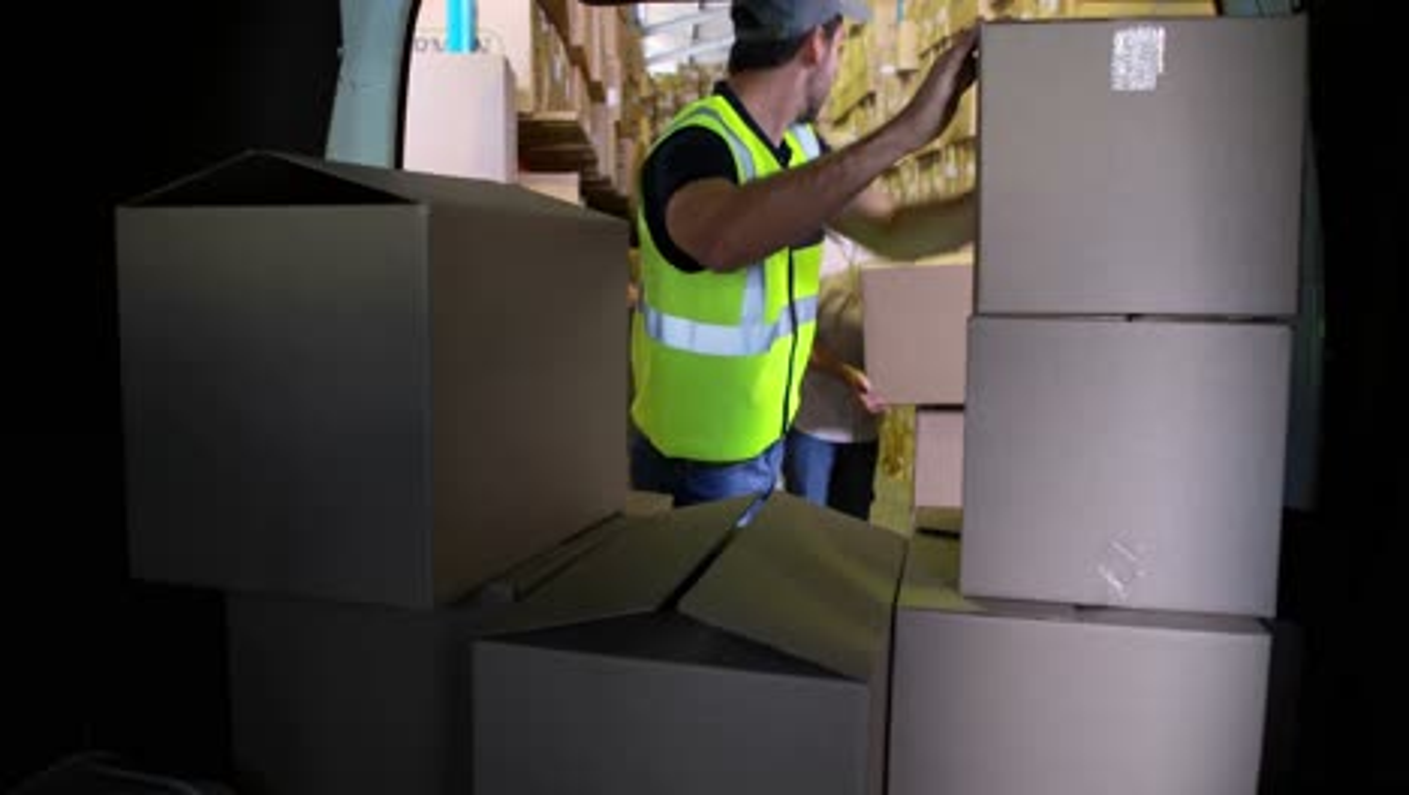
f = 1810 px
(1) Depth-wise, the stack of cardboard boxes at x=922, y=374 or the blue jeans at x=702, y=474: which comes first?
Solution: blue jeans
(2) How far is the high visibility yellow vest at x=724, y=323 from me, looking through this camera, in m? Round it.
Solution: 3.3
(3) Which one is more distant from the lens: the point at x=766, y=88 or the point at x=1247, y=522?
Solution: point at x=766, y=88
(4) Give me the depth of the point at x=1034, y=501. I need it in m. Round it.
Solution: 2.4
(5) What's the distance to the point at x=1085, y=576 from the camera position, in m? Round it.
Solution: 2.4
